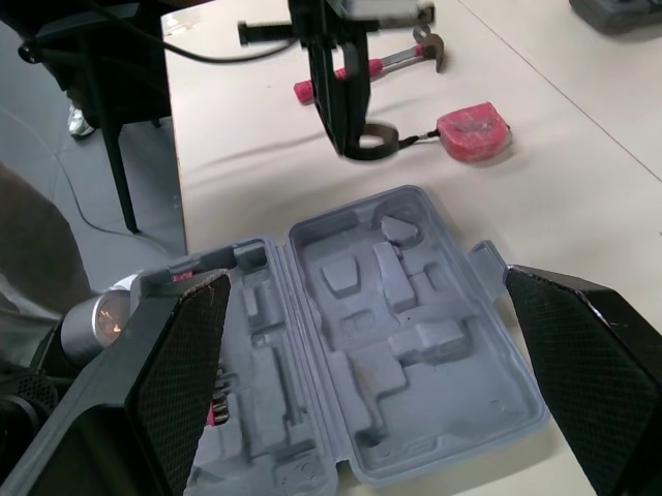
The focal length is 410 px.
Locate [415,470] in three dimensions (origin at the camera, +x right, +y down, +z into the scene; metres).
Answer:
(0.046, 0.124, 0.223)

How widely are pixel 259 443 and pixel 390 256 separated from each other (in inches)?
6.22

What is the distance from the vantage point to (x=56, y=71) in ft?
3.101

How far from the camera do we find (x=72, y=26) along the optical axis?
790 mm

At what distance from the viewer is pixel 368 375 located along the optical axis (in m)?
0.265

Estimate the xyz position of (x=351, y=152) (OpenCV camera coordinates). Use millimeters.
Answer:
(13, -65, 277)

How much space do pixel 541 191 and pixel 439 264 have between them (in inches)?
4.62

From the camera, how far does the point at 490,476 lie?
226 millimetres

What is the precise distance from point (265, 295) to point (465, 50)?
1.218ft

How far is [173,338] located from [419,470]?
20.4 centimetres

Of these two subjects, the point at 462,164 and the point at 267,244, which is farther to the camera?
the point at 462,164

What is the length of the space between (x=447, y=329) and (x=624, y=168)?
0.221 m

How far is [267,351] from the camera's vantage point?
0.916ft

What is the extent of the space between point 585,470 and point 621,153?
36.6 centimetres

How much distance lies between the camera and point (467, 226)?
0.329 metres

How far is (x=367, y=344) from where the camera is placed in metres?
0.279

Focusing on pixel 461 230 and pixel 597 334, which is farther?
pixel 461 230

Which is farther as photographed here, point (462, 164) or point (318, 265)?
point (462, 164)

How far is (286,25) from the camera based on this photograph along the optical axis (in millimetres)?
241

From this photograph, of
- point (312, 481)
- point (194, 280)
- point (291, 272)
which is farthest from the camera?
point (291, 272)

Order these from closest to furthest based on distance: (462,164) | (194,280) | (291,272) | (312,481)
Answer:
1. (194,280)
2. (312,481)
3. (291,272)
4. (462,164)

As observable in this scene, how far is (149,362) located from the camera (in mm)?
61

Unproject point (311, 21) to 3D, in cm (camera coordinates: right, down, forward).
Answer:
(-1.1, -12.6, 22.3)
